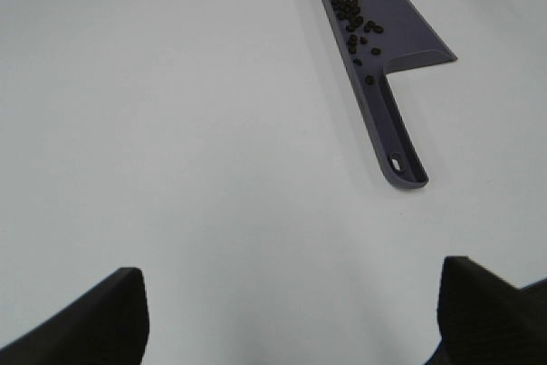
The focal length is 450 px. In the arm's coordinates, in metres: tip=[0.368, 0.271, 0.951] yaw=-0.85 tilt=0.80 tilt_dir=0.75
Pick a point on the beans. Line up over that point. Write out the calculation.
Beans: at (357, 20)
Going straight down, the gripper lands at: (290, 353)
Offset right in the picture ~ 0.070 m
Offset up in the picture ~ 0.327 m
Picture right, in the arm's axes = (cos(yaw), sin(yaw)) = (cos(-0.85), sin(-0.85)) = (0.660, -0.751)
Picture up, in the arm's axes = (-sin(yaw), cos(yaw)) = (0.751, 0.660)
Move = offset right * picture right + offset up * picture up = 0.070 * (0.660, -0.751) + 0.327 * (0.751, 0.660) = (0.292, 0.163) m
Goal = tip + move = (0.368, 0.271) + (0.292, 0.163) = (0.660, 0.434) m
Length of the move = sqrt(0.292**2 + 0.163**2) = 0.334 m
Lined up before moving (within 0.02 m)? 0.334 >= 0.02, so no
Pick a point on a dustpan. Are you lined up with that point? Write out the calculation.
Dustpan: at (403, 42)
Going straight down, the gripper lands at: (290, 353)
Offset right in the picture ~ 0.115 m
Offset up in the picture ~ 0.298 m
Picture right, in the arm's axes = (cos(yaw), sin(yaw)) = (cos(-0.85), sin(-0.85)) = (0.660, -0.751)
Picture up, in the arm's axes = (-sin(yaw), cos(yaw)) = (0.751, 0.660)
Move = offset right * picture right + offset up * picture up = 0.115 * (0.660, -0.751) + 0.298 * (0.751, 0.660) = (0.300, 0.110) m
Goal = tip + move = (0.368, 0.271) + (0.300, 0.110) = (0.668, 0.381) m
Length of the move = sqrt(0.300**2 + 0.110**2) = 0.320 m
Lined up (within 0.02 m)? 0.320 >= 0.02, so no
